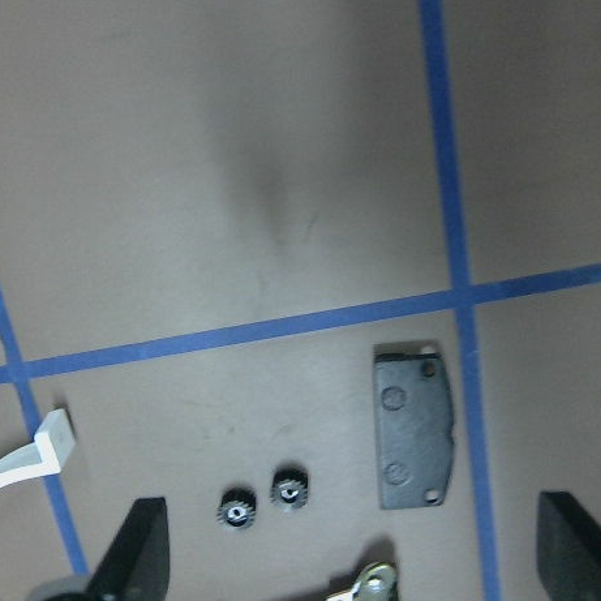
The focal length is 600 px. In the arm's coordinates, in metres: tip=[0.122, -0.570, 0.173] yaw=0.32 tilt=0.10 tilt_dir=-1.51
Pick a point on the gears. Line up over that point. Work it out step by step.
Gears: at (237, 510)
Where the gripper would land: (334, 330)
Offset right in the picture ≈ -0.059 m
Offset up in the picture ≈ -0.112 m
Picture right, in the arm's axes = (cos(yaw), sin(yaw)) = (cos(0.32), sin(0.32)) = (0.949, 0.315)
Picture up, in the arm's axes = (-sin(yaw), cos(yaw)) = (-0.315, 0.949)
Move = offset right × picture right + offset up × picture up = -0.059 × (0.949, 0.315) + (-0.112) × (-0.315, 0.949) = (-0.021, -0.125) m
Goal = tip + move = (0.122, -0.570) + (-0.021, -0.125) = (0.101, -0.695) m
Distance to move = √((-0.021)² + (-0.125)²) = 0.127 m
Lined up to begin with (within 0.02 m)? 0.127 ≥ 0.02, so no
